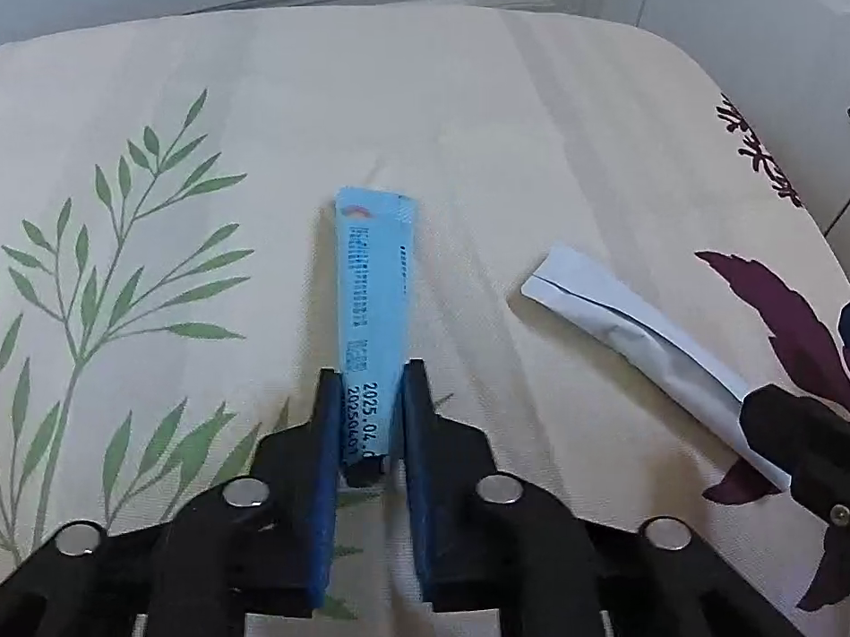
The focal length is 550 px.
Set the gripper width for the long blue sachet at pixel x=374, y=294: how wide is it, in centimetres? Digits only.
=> 1.7
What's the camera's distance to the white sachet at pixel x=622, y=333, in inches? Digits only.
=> 5.1
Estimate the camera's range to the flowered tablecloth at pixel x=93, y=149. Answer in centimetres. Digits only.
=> 18.3
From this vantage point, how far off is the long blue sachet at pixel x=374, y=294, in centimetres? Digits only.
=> 13.4
